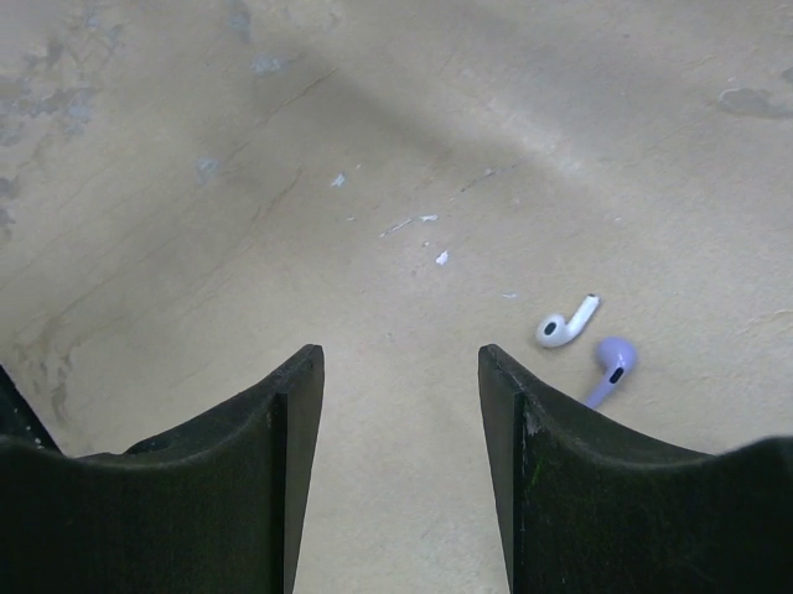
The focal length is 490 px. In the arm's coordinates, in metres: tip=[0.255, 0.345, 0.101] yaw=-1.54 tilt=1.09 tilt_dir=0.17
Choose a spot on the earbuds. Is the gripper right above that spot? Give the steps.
Earbuds: pixel (565, 324)
Where the gripper would land: (448, 367)
Offset right in the image ~ 0.054 m
Offset up in the image ~ 0.018 m
Image right, in the arm's axes = (cos(yaw), sin(yaw)) = (cos(-1.54), sin(-1.54)) = (0.031, -1.000)
Image up, in the arm's axes = (-sin(yaw), cos(yaw)) = (1.000, 0.031)
Move = offset right * image right + offset up * image up = 0.054 * (0.031, -1.000) + 0.018 * (1.000, 0.031) = (0.020, -0.053) m
Target = tip + move = (0.255, 0.345) + (0.020, -0.053) = (0.275, 0.292) m
Length of the move = sqrt(0.020**2 + (-0.053)**2) = 0.057 m
Lined up (within 0.02 m)? 0.057 >= 0.02, so no
